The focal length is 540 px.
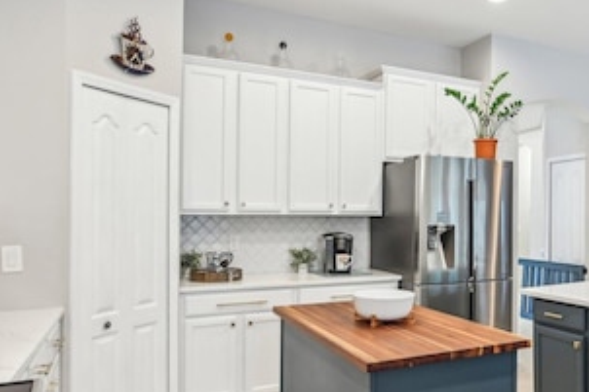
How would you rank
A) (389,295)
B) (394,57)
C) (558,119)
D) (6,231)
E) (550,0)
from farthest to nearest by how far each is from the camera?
1. (558,119)
2. (394,57)
3. (550,0)
4. (6,231)
5. (389,295)

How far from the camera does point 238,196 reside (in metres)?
3.92

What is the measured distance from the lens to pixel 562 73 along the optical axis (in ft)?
15.8

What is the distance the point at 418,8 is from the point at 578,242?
3.85m

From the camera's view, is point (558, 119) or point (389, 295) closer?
point (389, 295)

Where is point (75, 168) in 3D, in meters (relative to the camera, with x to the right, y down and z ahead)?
(-1.06, -0.13, 3.02)

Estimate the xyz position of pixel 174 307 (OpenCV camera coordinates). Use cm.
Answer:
(-68, 68, 343)

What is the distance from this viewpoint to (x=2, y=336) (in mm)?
2378

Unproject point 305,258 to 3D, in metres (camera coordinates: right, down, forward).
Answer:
(0.12, 0.50, 4.29)

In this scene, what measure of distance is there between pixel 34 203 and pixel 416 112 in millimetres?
2745

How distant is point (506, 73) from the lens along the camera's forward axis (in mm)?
4313

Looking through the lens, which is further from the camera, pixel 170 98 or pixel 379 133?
pixel 379 133

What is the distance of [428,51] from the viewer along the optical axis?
4919mm

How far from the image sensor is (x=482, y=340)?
178 cm

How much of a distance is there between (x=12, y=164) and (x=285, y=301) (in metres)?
1.73

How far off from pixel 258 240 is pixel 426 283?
1342 mm

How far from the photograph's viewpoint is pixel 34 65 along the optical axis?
3059 mm

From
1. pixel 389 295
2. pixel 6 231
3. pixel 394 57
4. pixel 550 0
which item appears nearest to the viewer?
pixel 389 295

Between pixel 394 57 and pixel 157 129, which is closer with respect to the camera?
pixel 157 129

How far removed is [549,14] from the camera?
4.07 m

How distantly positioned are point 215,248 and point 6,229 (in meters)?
1.46

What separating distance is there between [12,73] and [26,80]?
0.07 metres

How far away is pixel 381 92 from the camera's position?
4.28 metres
